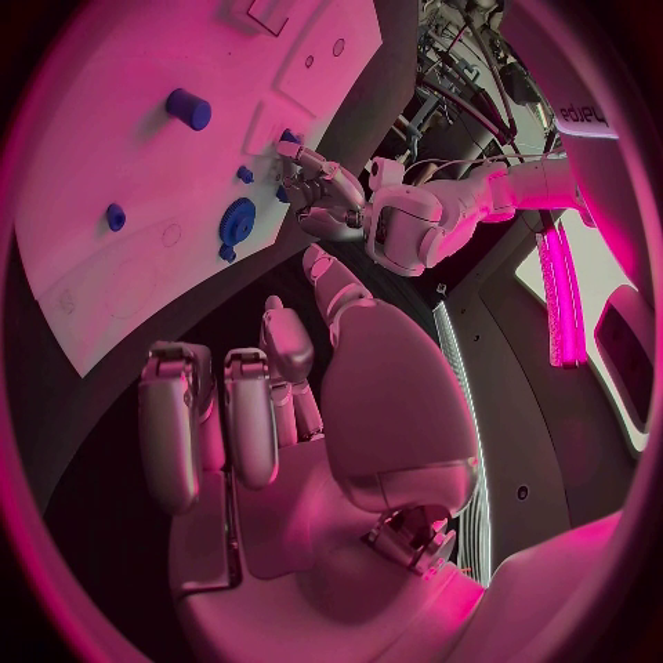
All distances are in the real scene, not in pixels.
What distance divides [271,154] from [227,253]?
128 mm

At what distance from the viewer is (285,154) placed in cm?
18.4

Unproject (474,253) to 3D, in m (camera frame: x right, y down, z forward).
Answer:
(2.421, -1.018, 2.369)

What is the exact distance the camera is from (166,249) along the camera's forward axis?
0.15 m

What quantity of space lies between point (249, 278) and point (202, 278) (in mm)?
176

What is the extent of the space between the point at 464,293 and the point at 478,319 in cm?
61.2

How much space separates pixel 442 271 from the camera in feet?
8.52

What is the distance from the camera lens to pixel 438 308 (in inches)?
106.52

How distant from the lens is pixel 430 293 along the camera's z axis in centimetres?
274.9

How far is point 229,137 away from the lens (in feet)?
0.43

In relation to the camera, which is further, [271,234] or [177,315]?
[271,234]

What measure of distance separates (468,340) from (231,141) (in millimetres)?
2599

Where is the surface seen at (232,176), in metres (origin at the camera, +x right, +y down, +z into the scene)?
(-0.109, -0.145, 0.173)

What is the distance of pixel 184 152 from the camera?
104 millimetres

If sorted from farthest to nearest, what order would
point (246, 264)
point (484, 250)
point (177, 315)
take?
point (484, 250) → point (246, 264) → point (177, 315)

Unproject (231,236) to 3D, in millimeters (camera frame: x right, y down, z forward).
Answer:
(-130, -104, 226)

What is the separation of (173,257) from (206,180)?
0.08 m

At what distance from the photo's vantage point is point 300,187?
0.750ft

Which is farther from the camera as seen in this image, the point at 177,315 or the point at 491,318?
the point at 491,318

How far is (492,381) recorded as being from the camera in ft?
4.54

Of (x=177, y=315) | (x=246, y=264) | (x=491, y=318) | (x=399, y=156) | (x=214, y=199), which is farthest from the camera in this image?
(x=491, y=318)

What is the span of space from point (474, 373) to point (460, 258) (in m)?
1.64
